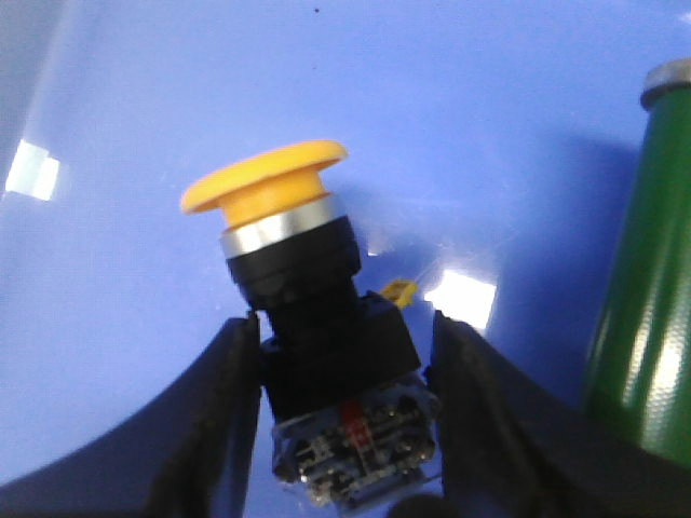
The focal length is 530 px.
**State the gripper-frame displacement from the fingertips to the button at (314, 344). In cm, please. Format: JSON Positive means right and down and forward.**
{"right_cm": -0.6, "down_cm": -1.6, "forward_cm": -0.7}

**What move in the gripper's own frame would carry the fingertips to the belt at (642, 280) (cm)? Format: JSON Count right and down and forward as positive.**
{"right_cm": 5.9, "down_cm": -2.6, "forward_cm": -0.1}

